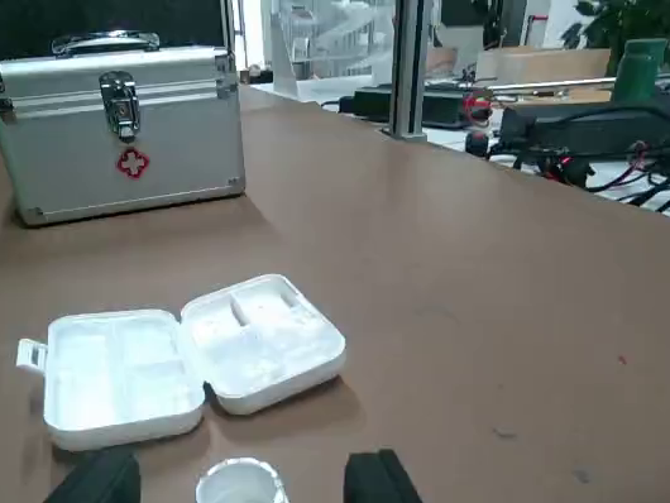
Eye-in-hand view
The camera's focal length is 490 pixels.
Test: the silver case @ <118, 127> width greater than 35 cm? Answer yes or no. No
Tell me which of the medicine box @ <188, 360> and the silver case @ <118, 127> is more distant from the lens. Between the medicine box @ <188, 360> and the silver case @ <118, 127>, the more distant from the lens is the silver case.
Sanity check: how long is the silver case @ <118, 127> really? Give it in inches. Judging from the image, the silver case @ <118, 127> is about 9.5 in long.
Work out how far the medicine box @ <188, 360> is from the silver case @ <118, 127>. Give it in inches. Taking depth into account, the medicine box @ <188, 360> and the silver case @ <118, 127> are 12.7 in apart.
